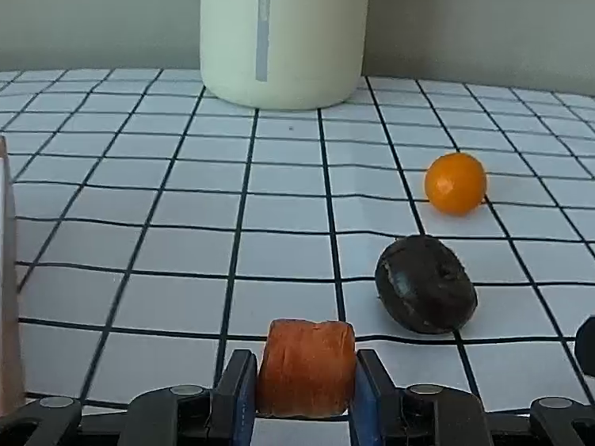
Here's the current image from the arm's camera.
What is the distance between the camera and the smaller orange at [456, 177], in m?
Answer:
That's 0.311 metres.
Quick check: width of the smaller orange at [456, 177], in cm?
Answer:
My estimate is 3.4 centimetres.
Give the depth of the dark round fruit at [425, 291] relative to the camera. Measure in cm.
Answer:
Maybe 22.3 centimetres.
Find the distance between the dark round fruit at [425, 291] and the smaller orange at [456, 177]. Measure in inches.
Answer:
Around 4.2 inches, point to point.
